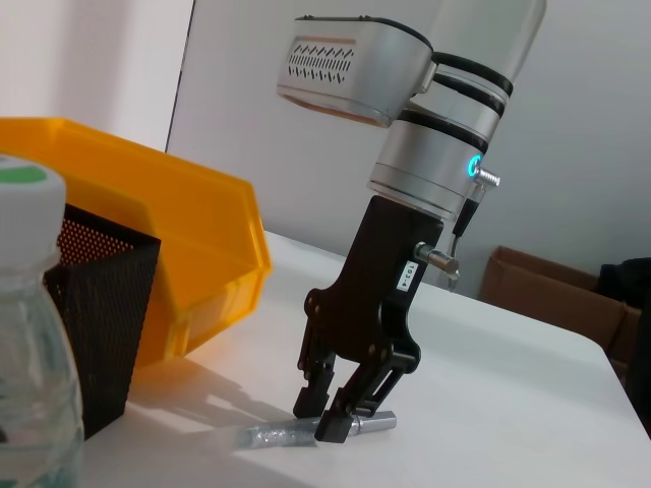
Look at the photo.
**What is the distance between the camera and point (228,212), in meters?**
Roughly 0.475 meters.

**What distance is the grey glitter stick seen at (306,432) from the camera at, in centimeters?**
Roughly 38.5 centimeters.

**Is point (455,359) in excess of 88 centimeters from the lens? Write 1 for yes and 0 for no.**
0

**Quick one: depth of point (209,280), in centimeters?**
Roughly 47.4 centimeters.

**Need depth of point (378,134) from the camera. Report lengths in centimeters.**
Roughly 77.3 centimeters.

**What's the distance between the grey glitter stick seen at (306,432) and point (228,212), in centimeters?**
Roughly 17.9 centimeters.

